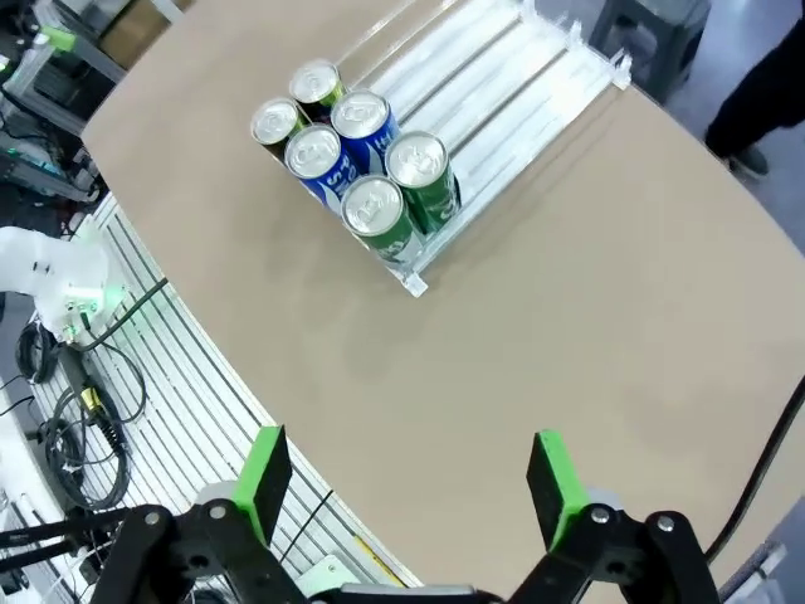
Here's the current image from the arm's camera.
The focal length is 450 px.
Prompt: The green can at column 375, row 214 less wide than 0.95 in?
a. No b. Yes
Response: a.

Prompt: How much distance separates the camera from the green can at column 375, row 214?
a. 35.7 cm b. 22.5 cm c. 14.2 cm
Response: a.

